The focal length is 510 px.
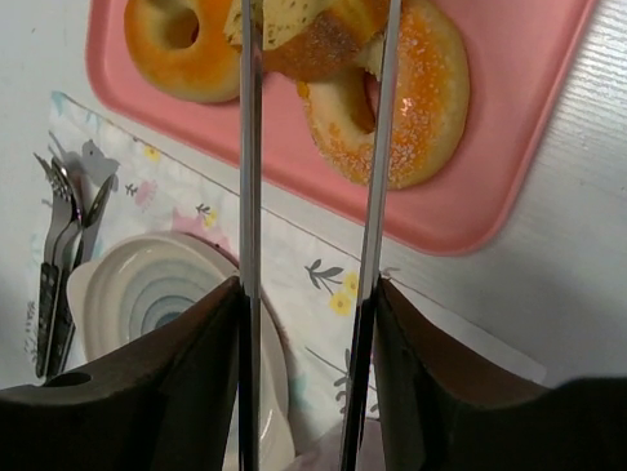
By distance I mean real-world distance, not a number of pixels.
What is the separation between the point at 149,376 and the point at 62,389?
0.49 inches

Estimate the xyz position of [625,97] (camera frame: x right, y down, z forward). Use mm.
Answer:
(131, -58, 206)

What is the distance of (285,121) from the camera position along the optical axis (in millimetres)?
293

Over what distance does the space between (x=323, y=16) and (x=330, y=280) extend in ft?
0.493

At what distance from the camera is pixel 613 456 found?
0.031 meters

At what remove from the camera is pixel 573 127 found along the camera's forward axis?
0.716 ft

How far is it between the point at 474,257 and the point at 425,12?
118 mm

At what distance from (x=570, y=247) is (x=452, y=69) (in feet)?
0.320

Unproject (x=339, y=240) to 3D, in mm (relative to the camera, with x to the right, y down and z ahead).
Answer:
(15, 3, 291)

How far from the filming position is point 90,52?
1.183 feet

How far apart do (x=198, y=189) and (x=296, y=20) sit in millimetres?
159

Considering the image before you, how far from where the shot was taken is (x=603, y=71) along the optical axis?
0.208 meters

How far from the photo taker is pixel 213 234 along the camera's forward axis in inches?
13.33

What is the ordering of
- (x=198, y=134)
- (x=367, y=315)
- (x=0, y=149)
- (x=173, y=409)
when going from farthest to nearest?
1. (x=0, y=149)
2. (x=198, y=134)
3. (x=367, y=315)
4. (x=173, y=409)

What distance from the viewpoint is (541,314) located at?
0.239 meters

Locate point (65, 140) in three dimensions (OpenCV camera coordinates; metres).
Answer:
(-0.198, -0.076, 0.408)

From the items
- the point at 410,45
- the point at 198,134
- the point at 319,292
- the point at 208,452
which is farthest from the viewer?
the point at 198,134

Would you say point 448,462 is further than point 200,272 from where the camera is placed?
No

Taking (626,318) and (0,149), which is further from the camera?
(0,149)

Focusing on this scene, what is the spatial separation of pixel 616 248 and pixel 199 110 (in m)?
0.249

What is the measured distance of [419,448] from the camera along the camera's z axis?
7.1cm

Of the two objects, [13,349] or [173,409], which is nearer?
[173,409]

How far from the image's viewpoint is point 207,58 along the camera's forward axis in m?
0.272
